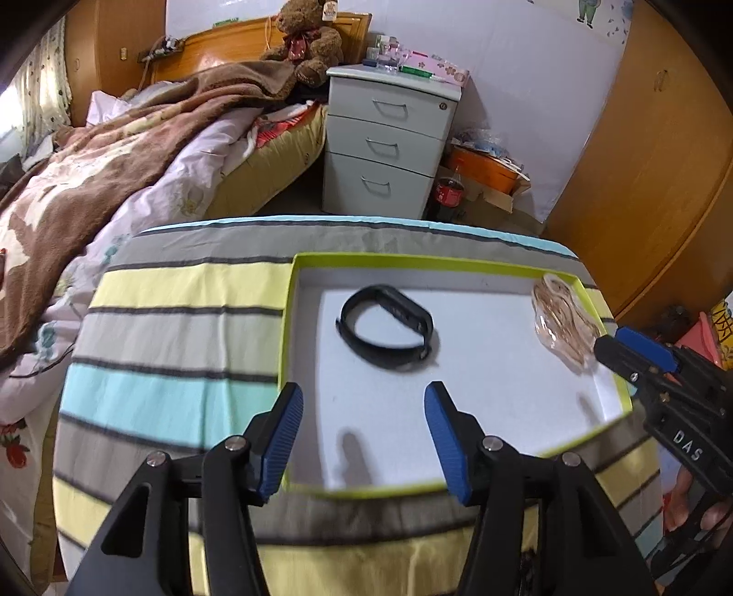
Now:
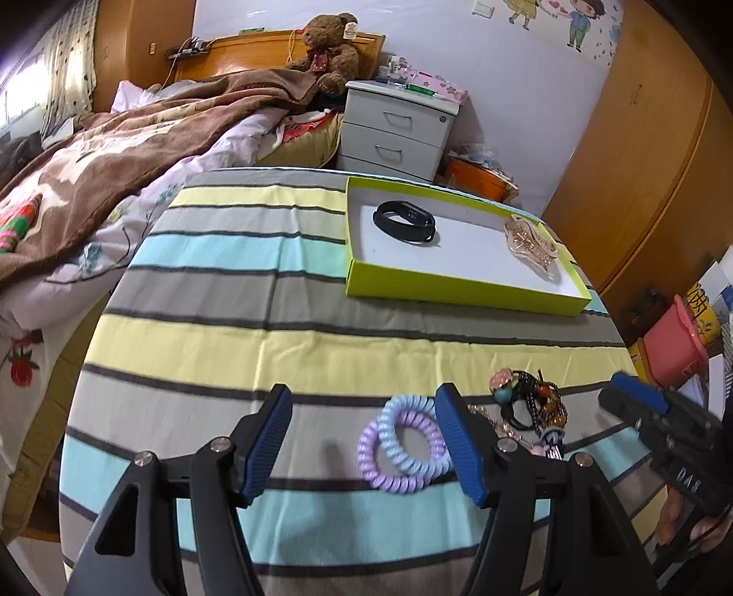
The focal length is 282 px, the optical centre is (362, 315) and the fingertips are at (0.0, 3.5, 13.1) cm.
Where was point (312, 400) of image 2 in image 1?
out of view
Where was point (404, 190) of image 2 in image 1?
[387, 264]
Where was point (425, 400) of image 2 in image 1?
out of view
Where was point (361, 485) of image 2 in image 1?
out of view
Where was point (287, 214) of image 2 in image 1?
[214, 327]
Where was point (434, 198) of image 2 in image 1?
[435, 269]
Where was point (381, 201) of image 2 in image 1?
[351, 288]
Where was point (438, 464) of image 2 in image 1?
out of view
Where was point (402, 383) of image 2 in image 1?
out of view
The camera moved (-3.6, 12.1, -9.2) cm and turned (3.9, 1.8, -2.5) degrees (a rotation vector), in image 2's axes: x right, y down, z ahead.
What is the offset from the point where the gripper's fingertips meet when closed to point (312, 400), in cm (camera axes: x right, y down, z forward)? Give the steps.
Match in image 1: out of view, so can't triangulate
Estimated depth ≈ 16.3 cm
Right of the camera ≈ -3.0 cm
Down from the camera ≈ 5.2 cm
From the fingertips = (right, down, depth) - fingertips = (-3.0, 5.2, 16.3) - (0.0, 3.5, 13.1) = (-3.0, 1.7, 3.2) cm
Would closing now pinch that exact spot? no
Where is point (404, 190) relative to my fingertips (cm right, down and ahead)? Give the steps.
Match in image 1: (387, 264)
Lens distortion: too large to triangulate
Estimated depth ≈ 30.0 cm
Right of the camera ≈ 4.9 cm
Down from the camera ≈ -14.3 cm
From the fingertips = (right, down, depth) - fingertips = (4.9, -14.3, 30.0) - (0.0, 3.5, 13.1) = (4.9, -17.8, 16.9) cm
Would closing now pinch that exact spot? no
